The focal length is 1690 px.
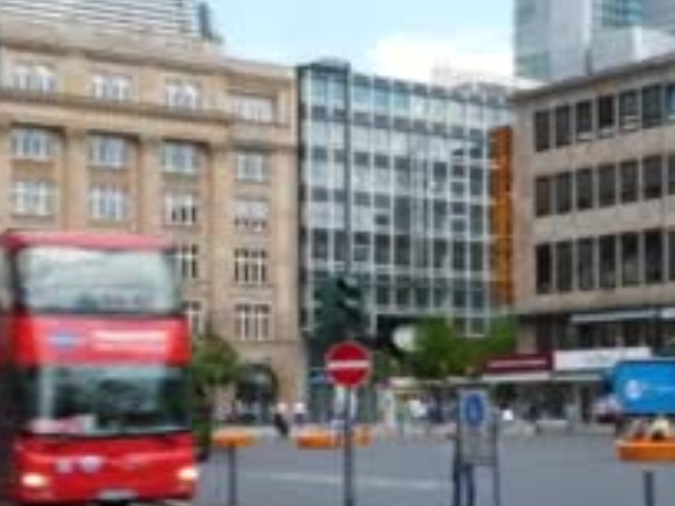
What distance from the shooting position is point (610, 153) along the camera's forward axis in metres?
72.3

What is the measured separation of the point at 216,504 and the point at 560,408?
5088 centimetres

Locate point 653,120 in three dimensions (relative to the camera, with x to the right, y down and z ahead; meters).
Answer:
(13.16, -5.51, 70.34)

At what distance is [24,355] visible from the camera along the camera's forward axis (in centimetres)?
2162

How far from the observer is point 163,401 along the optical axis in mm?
22602

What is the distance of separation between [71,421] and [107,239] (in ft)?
8.00

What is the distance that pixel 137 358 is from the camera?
2234 centimetres

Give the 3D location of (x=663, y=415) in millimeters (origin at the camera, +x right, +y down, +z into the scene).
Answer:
(9499, 4711, 48708)

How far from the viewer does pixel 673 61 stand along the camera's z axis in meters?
69.7

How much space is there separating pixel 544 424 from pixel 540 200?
1224 cm

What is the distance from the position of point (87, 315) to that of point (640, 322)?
5088 centimetres

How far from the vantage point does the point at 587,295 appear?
73.0 m

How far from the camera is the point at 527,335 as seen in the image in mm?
77010

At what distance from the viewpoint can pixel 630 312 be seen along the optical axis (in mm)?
70444

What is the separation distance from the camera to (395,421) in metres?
76.3

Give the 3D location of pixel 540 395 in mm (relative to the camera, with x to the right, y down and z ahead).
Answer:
(9355, 6531, 77264)
